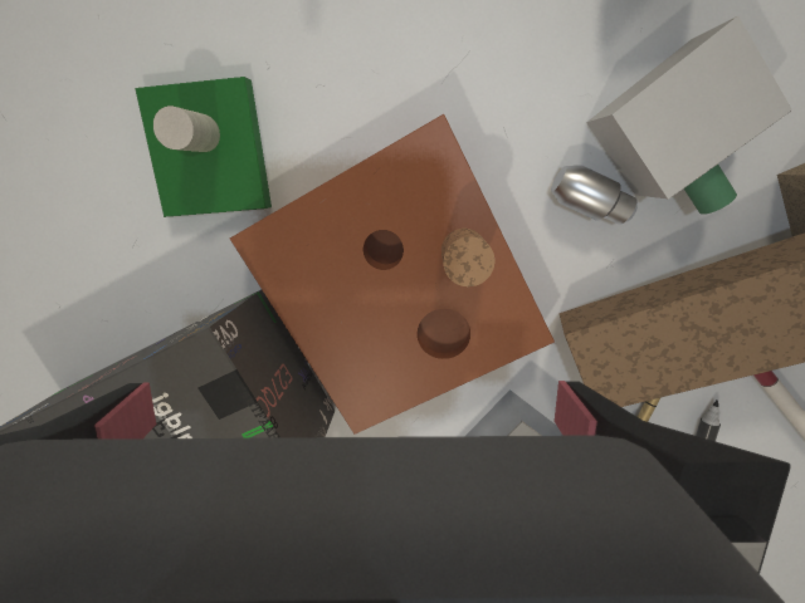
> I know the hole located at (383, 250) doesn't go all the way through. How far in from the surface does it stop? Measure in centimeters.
1.5 cm
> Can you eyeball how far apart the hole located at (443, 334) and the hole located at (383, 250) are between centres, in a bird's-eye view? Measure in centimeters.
5.5 cm
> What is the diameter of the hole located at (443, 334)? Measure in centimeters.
2.8 cm
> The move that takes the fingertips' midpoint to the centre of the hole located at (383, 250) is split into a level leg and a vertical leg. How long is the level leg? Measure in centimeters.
2.0 cm
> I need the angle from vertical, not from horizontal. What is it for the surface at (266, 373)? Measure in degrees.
0°
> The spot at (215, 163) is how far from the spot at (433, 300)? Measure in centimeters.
13.6 cm
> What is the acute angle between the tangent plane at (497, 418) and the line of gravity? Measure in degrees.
0°
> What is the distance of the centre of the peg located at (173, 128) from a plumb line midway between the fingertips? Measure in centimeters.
12.6 cm
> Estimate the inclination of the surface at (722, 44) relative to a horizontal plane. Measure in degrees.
0°
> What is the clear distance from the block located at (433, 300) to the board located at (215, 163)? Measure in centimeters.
0.5 cm
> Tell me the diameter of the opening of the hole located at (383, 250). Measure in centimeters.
2.1 cm
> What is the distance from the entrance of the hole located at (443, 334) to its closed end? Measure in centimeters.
0.9 cm
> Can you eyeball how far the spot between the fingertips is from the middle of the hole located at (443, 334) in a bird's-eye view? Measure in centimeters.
3.8 cm
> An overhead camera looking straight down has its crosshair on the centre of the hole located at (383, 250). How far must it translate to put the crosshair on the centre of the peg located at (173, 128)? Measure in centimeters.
11.2 cm
